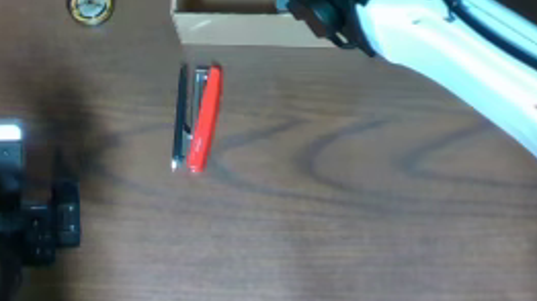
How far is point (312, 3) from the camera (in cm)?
59.6
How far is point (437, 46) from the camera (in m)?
0.532
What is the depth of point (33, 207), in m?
0.726
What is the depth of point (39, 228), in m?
0.738
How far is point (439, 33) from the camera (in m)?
0.532
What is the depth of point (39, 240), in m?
0.745
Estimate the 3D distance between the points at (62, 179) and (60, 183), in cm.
0.5
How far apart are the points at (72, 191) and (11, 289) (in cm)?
9.8
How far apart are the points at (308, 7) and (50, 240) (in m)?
0.312
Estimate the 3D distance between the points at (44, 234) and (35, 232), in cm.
0.7
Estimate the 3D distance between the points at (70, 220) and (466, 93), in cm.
37.7
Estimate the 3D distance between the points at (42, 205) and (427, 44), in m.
0.355
